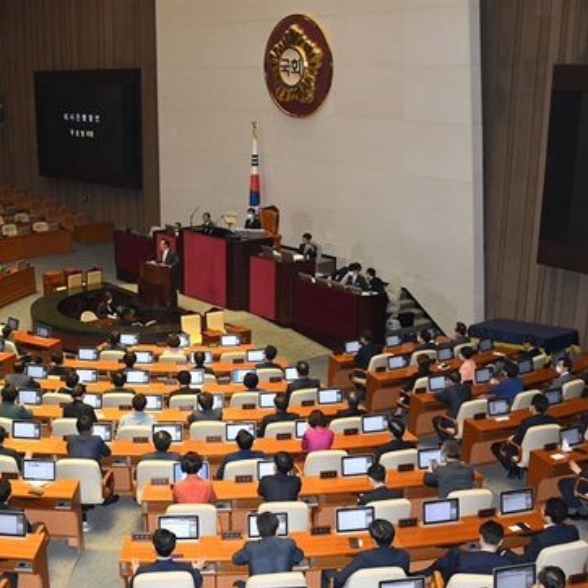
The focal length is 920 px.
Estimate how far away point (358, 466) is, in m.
9.99
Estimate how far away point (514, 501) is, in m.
8.99
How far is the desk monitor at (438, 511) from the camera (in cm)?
882.0
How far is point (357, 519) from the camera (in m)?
8.69
